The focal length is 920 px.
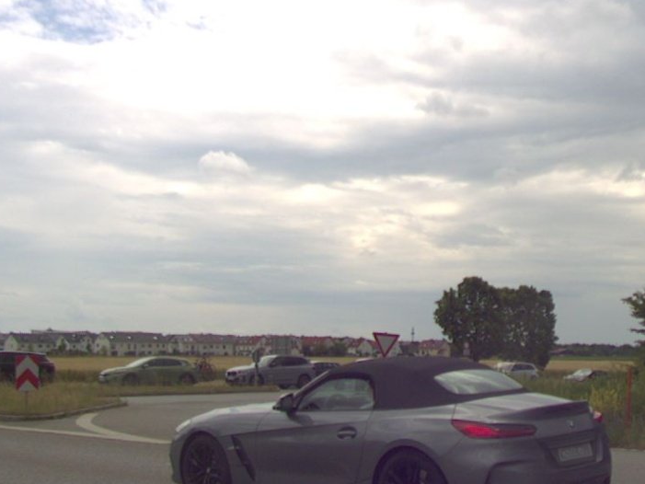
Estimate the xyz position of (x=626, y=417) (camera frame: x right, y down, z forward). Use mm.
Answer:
(1886, 1053, 5483)

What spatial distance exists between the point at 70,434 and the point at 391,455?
11.3 m

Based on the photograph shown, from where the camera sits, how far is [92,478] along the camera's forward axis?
10.7 meters

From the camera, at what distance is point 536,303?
7760 centimetres

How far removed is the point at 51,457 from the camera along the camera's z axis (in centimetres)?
1314

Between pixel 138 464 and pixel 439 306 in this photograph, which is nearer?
pixel 138 464

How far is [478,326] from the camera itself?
2833 inches

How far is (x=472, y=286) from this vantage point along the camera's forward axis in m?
73.5

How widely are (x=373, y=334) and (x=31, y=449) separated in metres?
14.1

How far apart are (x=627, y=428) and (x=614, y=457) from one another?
20 cm

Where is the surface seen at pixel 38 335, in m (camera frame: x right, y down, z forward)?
(-6.10, 2.02, 20.44)

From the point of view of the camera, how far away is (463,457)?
6168mm

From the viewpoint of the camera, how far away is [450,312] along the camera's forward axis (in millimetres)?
72442

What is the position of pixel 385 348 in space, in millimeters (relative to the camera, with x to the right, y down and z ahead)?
(1898, 3082, 26904)

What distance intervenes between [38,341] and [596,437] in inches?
665

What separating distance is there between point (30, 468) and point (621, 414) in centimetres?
862

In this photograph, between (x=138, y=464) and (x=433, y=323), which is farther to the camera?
(x=433, y=323)

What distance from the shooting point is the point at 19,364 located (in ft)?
66.2

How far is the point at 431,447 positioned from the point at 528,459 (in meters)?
0.76

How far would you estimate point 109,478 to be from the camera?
10.7m
